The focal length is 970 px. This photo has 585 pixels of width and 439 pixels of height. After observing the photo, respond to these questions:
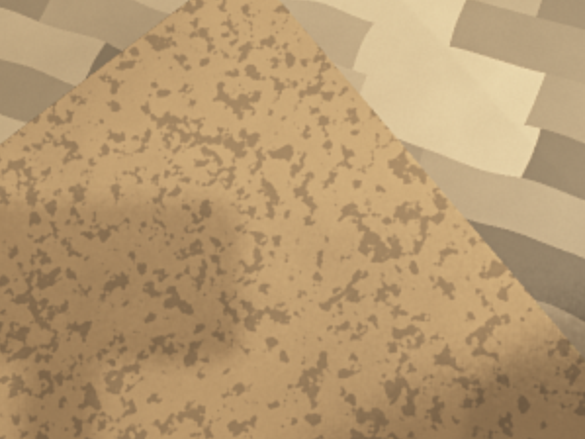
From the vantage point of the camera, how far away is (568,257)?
0.908 feet

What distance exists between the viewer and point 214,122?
278 mm

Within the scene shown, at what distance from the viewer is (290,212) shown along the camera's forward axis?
10.37 inches

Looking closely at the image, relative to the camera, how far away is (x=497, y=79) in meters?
0.30

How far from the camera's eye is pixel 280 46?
280 mm
